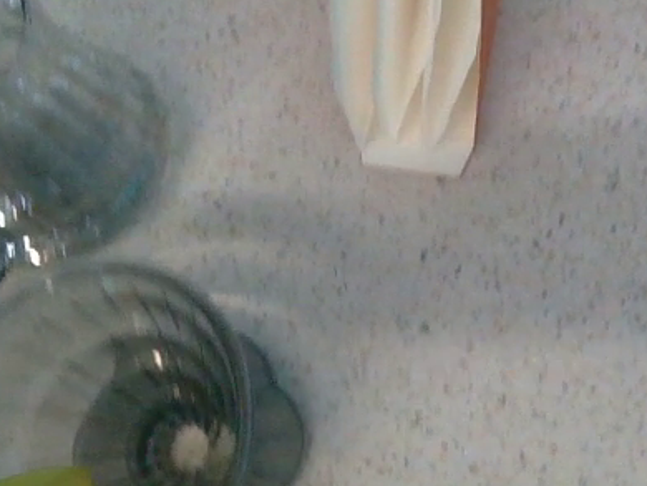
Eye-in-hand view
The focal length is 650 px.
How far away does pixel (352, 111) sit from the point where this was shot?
Approximately 279 millimetres.

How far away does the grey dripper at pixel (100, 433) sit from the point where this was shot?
Approximately 246 millimetres.

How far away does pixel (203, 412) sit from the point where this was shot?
Approximately 251 millimetres.

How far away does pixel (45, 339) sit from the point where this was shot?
Approximately 225 millimetres.

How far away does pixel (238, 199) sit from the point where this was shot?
Approximately 305 millimetres.

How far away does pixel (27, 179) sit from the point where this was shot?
Approximately 262 millimetres.

